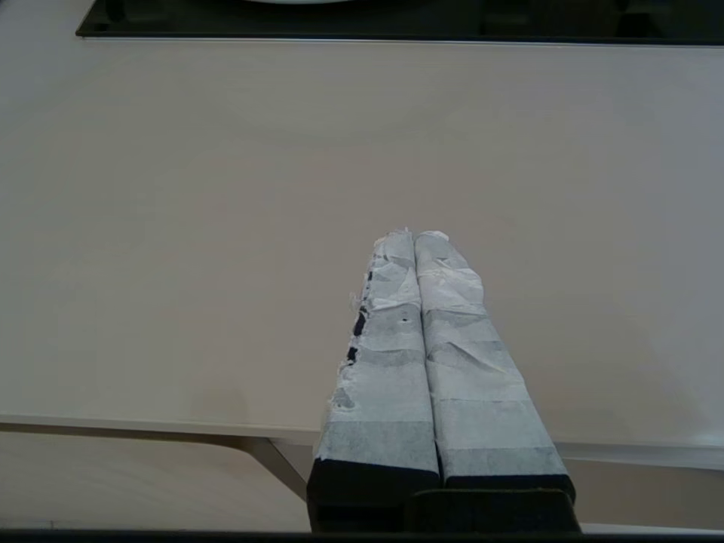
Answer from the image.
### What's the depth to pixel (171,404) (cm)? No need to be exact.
22

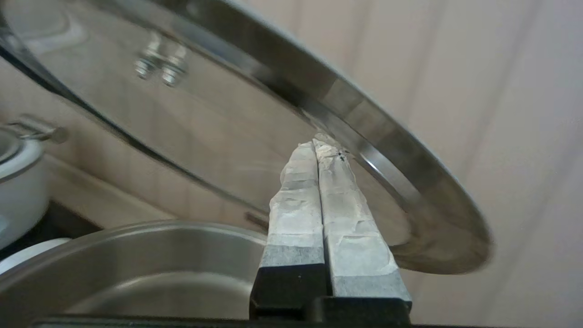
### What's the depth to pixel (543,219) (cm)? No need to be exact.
31

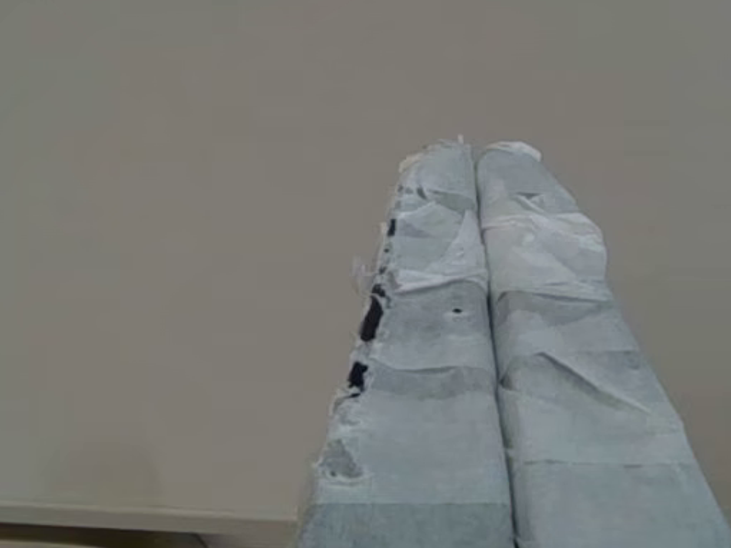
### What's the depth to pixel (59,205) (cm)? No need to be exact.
26

